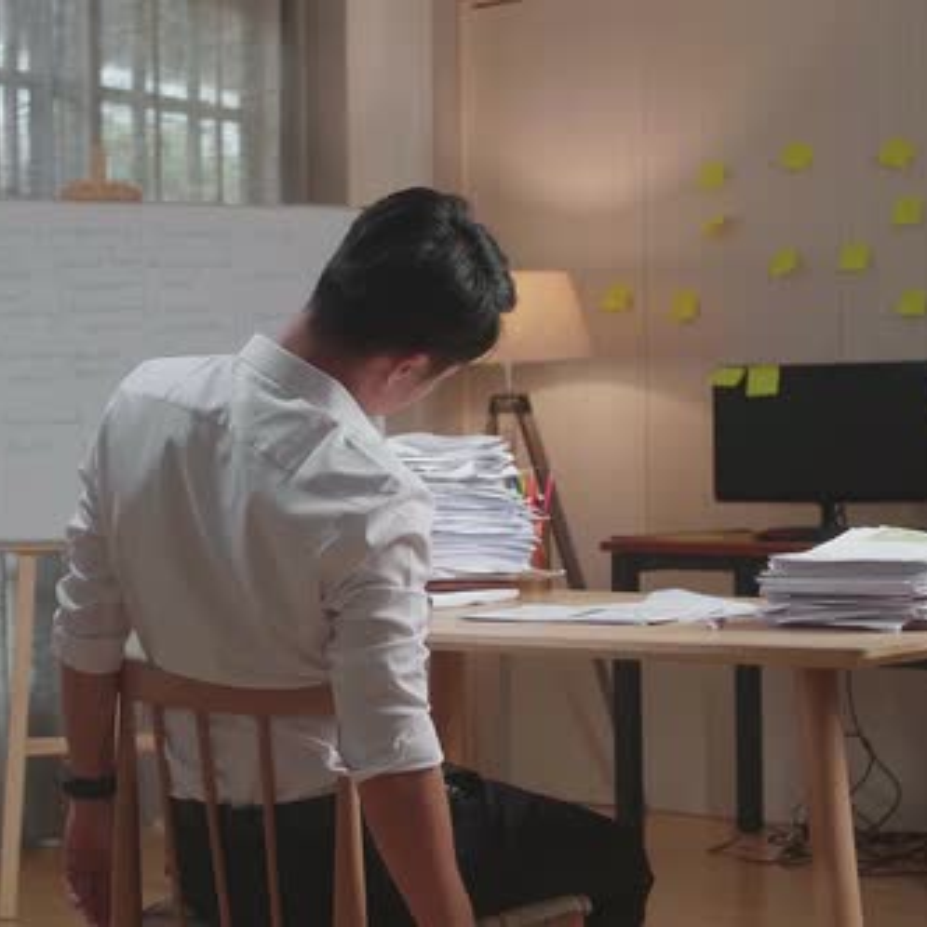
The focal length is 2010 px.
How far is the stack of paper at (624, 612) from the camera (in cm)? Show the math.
Edge pixels: (466, 615), (758, 606)
Physical size ≈ 34.4 cm
Size in the image = √((758 − 466)² + (615 − 606)²) = 292 px
Distance from the camera = focal length × physical size ÷ size in the image = 2010 × 34.4 ÷ 292 = 236.8 cm
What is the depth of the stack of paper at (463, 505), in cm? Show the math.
Edge pixels: (389, 437), (531, 568)
Physical size ≈ 26.5 cm
Size in the image = √((531 − 389)² + (568 − 437)²) = 193 px
Distance from the camera = focal length × physical size ÷ size in the image = 2010 × 26.5 ÷ 193 = 276.0 cm
